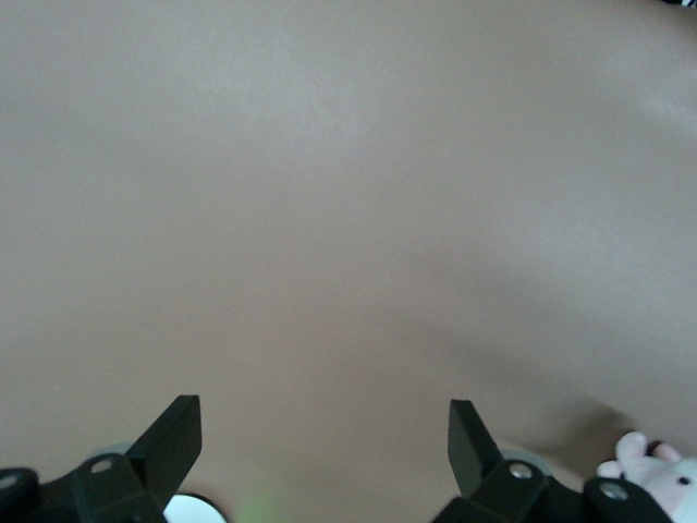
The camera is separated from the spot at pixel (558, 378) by 23 in.
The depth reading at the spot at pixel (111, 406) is 26 in.
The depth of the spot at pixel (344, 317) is 23 in.
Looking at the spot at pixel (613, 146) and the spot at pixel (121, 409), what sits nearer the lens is the spot at pixel (613, 146).
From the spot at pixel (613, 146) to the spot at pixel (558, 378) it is 12 in.
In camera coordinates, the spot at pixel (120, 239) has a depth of 23 in.
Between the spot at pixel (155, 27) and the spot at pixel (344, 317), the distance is 18 in.
